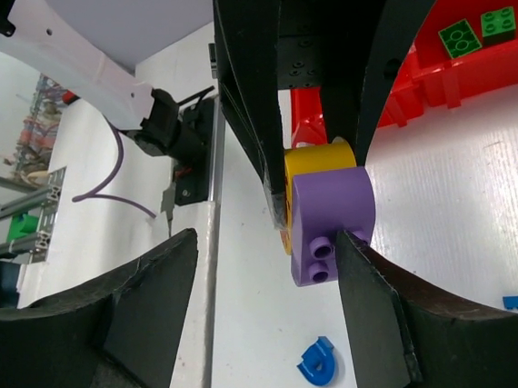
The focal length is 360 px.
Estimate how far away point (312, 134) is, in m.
0.456
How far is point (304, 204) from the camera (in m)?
0.143
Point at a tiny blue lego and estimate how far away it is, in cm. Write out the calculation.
Location: (318, 366)
Endpoints: (307, 349), (334, 375)
Span in pixels = sqrt((334 - 307)^2 + (375 - 349)^2) = 37 px
Physical span ≈ 3.9 cm
Depth = focal length * physical span / span in pixels = 360 * 3.9 / 37 = 37.9 cm
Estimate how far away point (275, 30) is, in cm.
12.5
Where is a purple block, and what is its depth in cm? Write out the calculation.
Location: (334, 199)
Endpoints: (292, 226), (373, 226)
Span in pixels = 373 - 292 = 81 px
Physical span ≈ 3.4 cm
Depth = focal length * physical span / span in pixels = 360 * 3.4 / 81 = 15.1 cm
